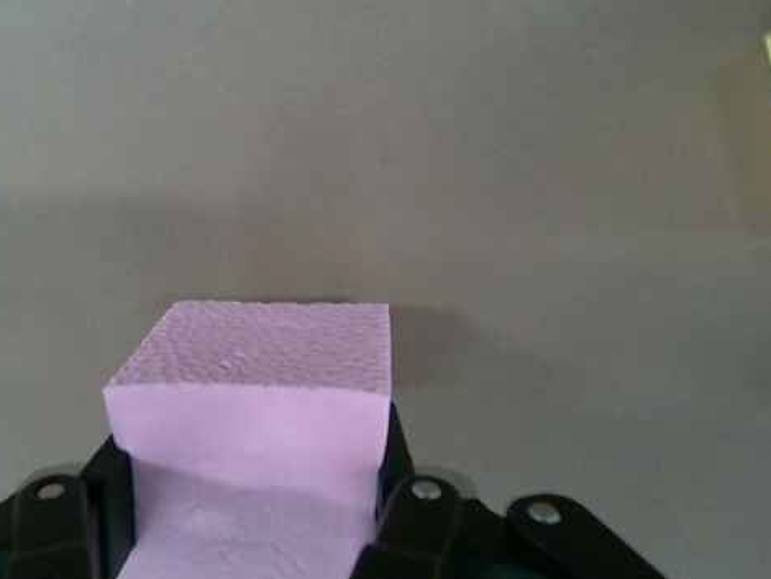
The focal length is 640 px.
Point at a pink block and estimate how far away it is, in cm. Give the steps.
Location: (248, 407)
Opposite edges: (132, 452), (383, 452)
Size in pixels = 383 - 132 = 251 px
Physical size ≈ 5.2 cm
Distance = focal length · physical size / size in pixels = 640 · 5.2 / 251 = 13.3 cm
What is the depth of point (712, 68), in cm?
18.4
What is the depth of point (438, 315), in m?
0.198
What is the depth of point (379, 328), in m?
0.163
